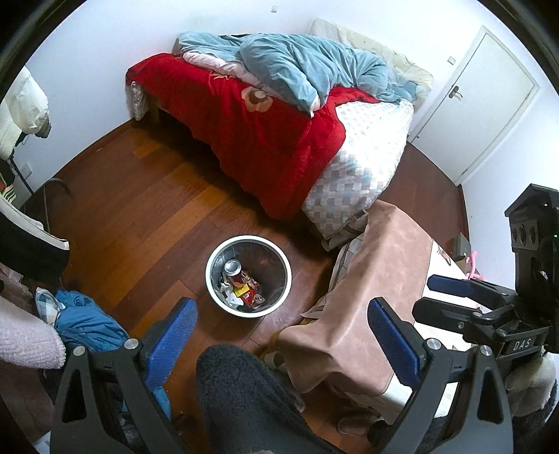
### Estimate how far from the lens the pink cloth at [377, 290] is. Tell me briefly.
Around 488 mm.

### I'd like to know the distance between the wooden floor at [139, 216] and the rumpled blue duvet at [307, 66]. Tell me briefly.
Looks like 957 mm.

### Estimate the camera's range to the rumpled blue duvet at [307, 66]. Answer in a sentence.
That's 573 mm.

